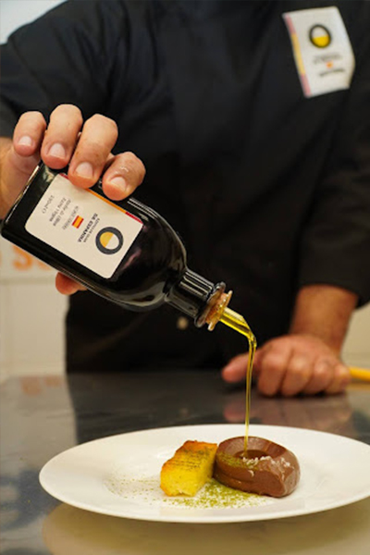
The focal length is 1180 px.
For my lab report, what is the width of the bottle label at pixel [83, 226]?
=> 2.1 in.
In the actual world, the bottle label at pixel [83, 226] is how far from the cake slice at pixel [189, 468]?
=> 8.0 in.
I'm curious how long the bottle label at pixel [83, 226] is.
=> 3.1 in.
Determine whether the cake slice at pixel [189, 468] is wider than 2.3 in. (yes/no)
=> No.
What distance is the cake slice at pixel [189, 468] from the camera at?
=> 35.7 in.
Quick one: depth of the bottle label at pixel [83, 226]?
=> 35.8 in.
